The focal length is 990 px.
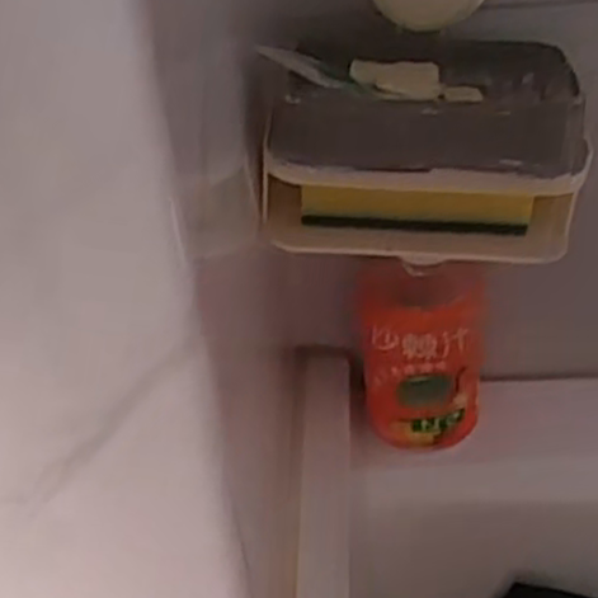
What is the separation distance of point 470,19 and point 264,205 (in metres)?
0.120

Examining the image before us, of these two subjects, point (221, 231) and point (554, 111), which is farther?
point (221, 231)

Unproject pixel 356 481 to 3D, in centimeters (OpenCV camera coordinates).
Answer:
(3.1, 9.8, 53.8)

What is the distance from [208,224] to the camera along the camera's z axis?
419 millimetres

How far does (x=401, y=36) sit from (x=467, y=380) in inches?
7.34

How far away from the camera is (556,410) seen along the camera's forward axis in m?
0.569

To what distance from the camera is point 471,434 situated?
0.550 meters

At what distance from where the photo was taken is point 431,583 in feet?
1.798

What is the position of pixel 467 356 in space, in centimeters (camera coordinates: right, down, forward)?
(8.6, 2.9, 51.0)

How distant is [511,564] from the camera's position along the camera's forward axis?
21.62 inches

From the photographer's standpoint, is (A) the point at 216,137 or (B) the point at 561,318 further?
(B) the point at 561,318

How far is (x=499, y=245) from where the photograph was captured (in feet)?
1.393

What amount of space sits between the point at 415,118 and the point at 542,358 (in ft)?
0.800

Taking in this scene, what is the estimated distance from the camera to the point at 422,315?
48.8 centimetres

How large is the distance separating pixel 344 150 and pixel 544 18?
0.125 metres

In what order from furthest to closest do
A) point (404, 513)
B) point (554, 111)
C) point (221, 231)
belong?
1. point (404, 513)
2. point (221, 231)
3. point (554, 111)

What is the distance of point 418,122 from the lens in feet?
1.246

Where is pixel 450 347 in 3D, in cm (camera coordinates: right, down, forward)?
(7.5, 2.4, 49.5)

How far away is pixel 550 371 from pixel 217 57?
295 mm

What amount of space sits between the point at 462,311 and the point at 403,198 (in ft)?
0.331

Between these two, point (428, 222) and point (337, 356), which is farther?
point (337, 356)

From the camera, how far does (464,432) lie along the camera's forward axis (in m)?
0.538

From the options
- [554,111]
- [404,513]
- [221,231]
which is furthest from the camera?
[404,513]
